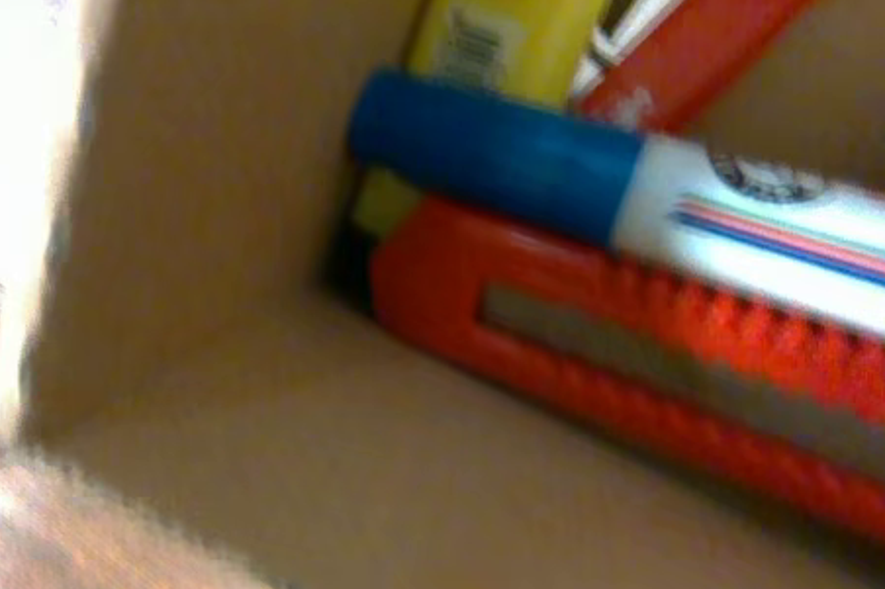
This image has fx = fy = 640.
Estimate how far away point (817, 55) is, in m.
0.11
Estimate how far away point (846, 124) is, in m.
0.11
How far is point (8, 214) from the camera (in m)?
0.17
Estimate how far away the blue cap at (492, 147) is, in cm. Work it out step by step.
Real size ≈ 1.4 cm
Edges: (474, 203), (507, 103)
Size in pixels = √((507 − 474)² + (203 − 103)²) = 105 px
Depth = focal length × real size / size in pixels = 640 × 1.4 / 105 = 8.5 cm
